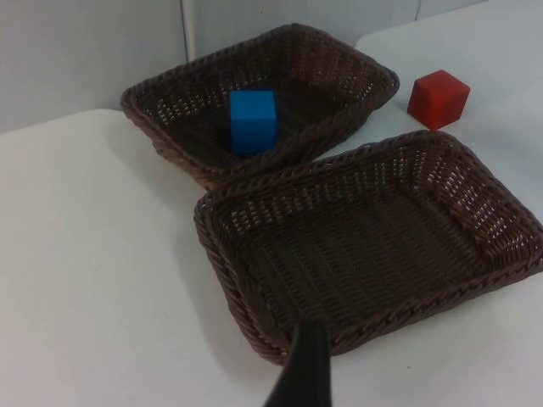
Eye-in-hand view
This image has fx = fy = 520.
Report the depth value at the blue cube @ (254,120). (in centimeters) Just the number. 56.1
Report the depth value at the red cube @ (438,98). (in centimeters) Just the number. 63.9
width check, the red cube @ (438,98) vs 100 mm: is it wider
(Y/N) N
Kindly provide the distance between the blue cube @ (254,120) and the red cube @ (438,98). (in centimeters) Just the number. 23.8
